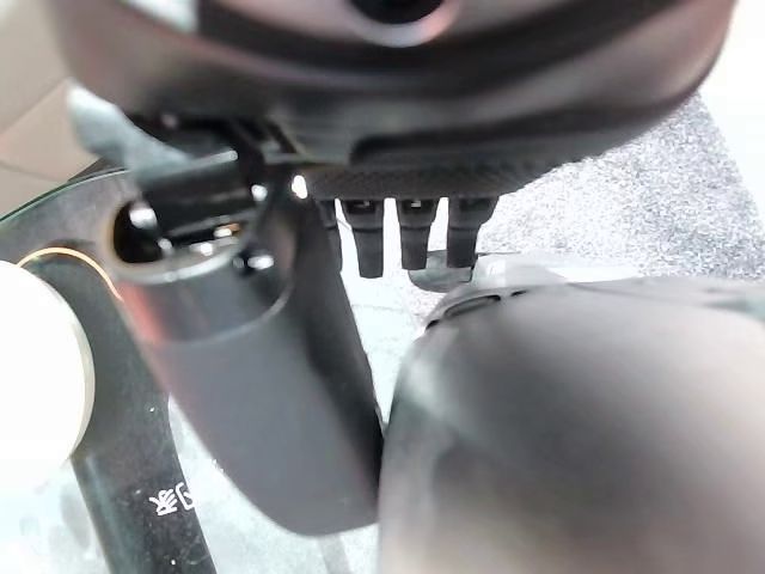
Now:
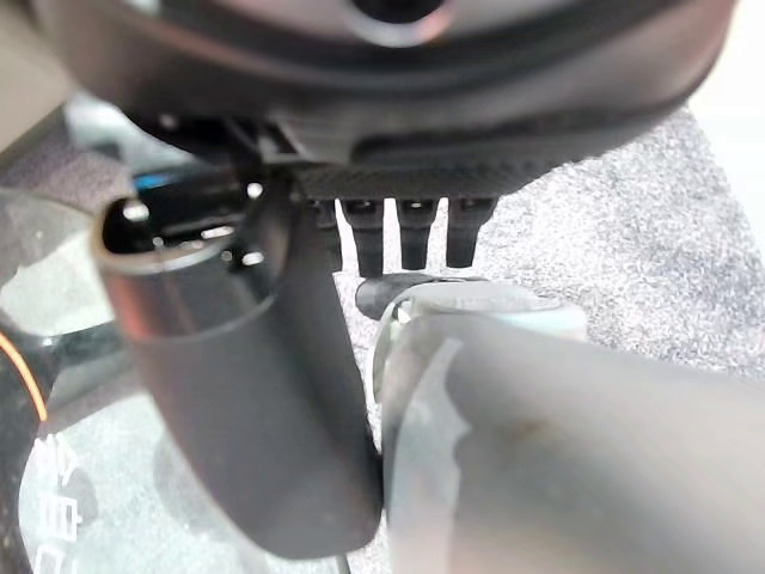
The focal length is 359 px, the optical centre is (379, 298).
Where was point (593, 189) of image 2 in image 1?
[619, 178]
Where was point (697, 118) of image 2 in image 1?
[714, 118]
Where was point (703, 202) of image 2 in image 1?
[717, 191]
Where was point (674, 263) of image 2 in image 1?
[690, 244]
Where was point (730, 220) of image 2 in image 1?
[741, 207]
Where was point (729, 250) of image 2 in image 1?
[739, 233]
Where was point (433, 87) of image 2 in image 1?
on the gripper
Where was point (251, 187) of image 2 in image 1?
moved
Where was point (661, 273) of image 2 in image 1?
[678, 252]
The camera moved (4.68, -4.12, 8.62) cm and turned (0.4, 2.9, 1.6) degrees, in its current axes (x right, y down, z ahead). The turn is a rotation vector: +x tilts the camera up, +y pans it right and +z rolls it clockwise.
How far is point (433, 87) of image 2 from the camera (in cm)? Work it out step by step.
Match in image 1: it moves with the camera, so can't triangulate
Estimated depth ≈ 3.9 cm
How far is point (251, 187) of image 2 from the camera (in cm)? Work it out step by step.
Match in image 1: it moved, so can't triangulate
Estimated depth ≈ 4.7 cm
